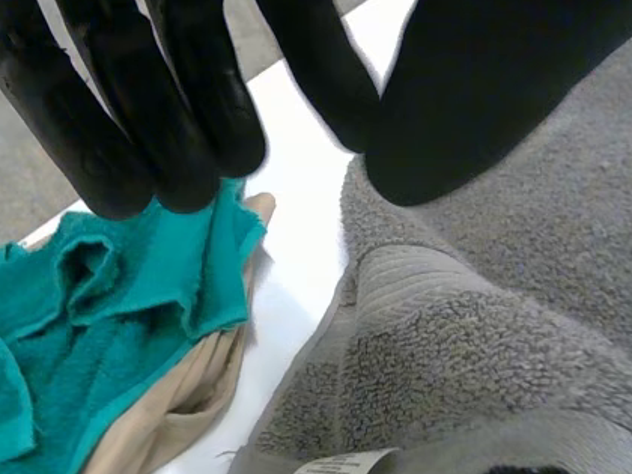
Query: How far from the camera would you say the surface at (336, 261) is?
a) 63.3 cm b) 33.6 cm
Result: b
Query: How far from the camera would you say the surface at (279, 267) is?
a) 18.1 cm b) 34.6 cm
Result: b
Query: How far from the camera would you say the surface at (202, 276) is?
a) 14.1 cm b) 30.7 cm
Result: b
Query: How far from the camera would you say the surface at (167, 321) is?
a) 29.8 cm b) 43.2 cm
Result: a
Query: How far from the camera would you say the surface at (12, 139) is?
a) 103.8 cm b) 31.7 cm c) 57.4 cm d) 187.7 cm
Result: c
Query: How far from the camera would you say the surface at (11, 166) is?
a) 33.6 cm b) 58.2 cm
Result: b
